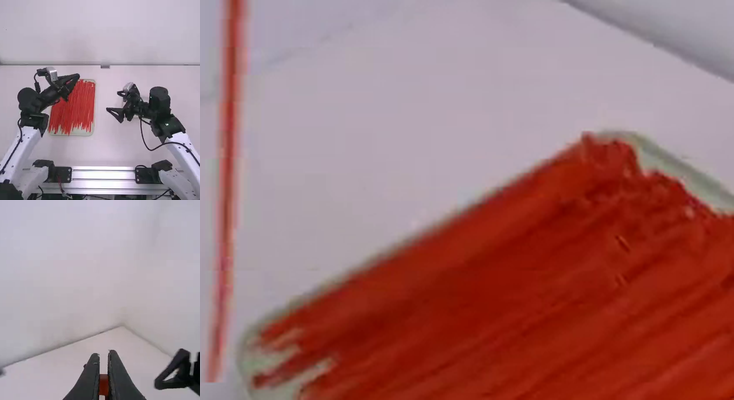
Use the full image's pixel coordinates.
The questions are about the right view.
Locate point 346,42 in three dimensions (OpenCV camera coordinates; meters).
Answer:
(-0.148, -0.193, 0.846)

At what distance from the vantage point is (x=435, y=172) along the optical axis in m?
0.621

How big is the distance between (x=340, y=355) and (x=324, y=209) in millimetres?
171

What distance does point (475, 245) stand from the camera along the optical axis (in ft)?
1.745

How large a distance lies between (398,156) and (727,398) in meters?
0.367

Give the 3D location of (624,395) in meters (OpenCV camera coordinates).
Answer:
(0.096, 0.119, 0.415)

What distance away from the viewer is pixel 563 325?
0.462 m

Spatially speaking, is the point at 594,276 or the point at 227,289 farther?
the point at 227,289

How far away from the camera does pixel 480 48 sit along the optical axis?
0.772 metres

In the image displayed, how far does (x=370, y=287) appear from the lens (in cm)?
52.4

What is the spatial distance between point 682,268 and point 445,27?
46.4cm

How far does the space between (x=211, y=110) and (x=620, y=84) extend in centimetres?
45.7

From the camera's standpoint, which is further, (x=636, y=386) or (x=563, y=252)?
(x=563, y=252)

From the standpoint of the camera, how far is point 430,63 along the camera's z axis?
76.7cm

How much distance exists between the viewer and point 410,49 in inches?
31.45

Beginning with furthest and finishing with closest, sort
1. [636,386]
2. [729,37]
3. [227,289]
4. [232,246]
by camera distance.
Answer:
[729,37]
[232,246]
[227,289]
[636,386]

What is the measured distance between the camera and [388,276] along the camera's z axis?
52.9 cm
